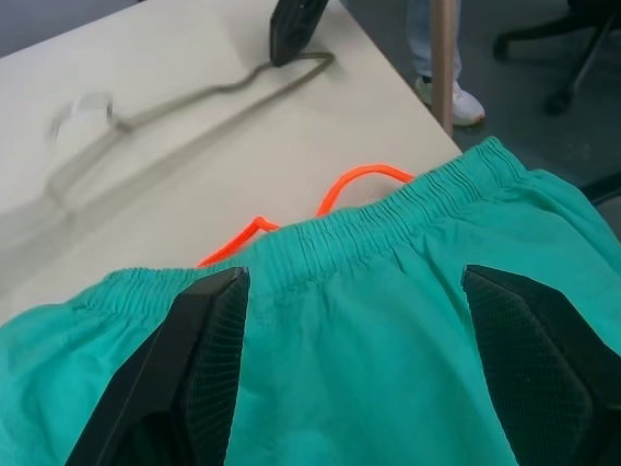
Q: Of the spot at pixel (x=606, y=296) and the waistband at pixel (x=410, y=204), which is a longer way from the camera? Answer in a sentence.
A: Of the spot at pixel (x=606, y=296) and the waistband at pixel (x=410, y=204), the camera is farther from the waistband at pixel (x=410, y=204).
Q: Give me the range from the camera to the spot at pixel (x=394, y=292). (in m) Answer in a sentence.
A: From where the picture was taken, the spot at pixel (x=394, y=292) is about 0.160 m away.
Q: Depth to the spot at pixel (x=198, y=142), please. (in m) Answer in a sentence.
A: The distance from the camera to the spot at pixel (x=198, y=142) is 0.290 m.
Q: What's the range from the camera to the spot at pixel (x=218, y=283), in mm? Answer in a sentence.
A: The estimated depth of the spot at pixel (x=218, y=283) from the camera is 90 mm.
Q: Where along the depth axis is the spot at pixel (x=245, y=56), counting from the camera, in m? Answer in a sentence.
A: The camera sees the spot at pixel (x=245, y=56) at a depth of 0.340 m.
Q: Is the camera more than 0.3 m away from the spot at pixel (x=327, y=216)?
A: No
